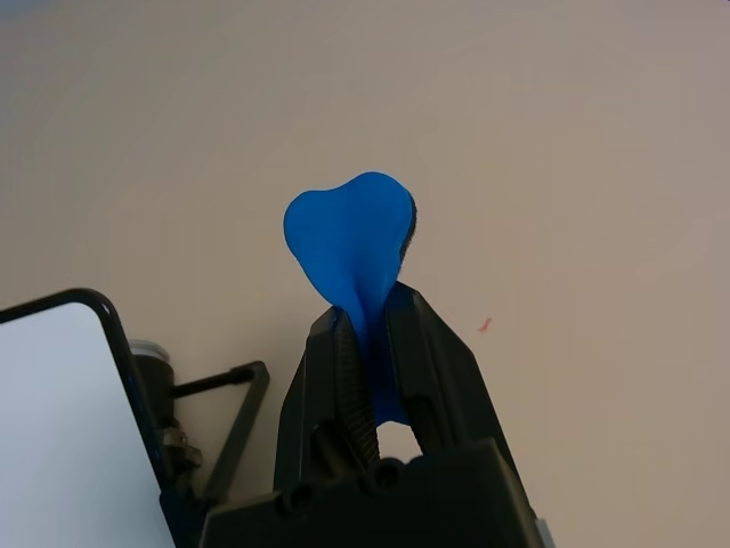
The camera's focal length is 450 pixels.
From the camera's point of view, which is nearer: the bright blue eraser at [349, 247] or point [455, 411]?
Point [455, 411]
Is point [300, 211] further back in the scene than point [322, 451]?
Yes
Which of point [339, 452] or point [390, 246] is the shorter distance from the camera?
Point [339, 452]
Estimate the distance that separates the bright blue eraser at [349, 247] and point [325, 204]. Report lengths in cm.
1.4 cm
